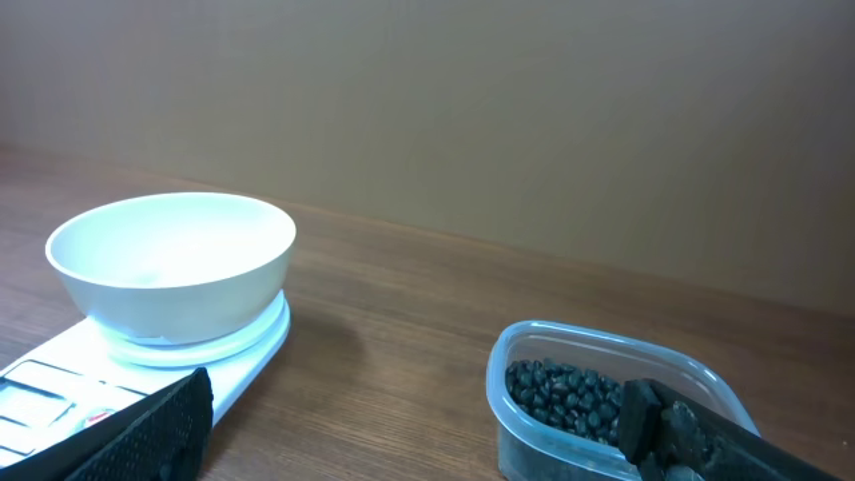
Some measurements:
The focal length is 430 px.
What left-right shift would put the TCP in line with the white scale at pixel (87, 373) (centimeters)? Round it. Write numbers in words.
Left: twenty-three centimetres
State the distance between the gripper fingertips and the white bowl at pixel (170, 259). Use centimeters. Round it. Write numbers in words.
Thirty-eight centimetres
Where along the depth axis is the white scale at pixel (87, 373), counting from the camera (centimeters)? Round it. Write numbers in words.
Thirty centimetres
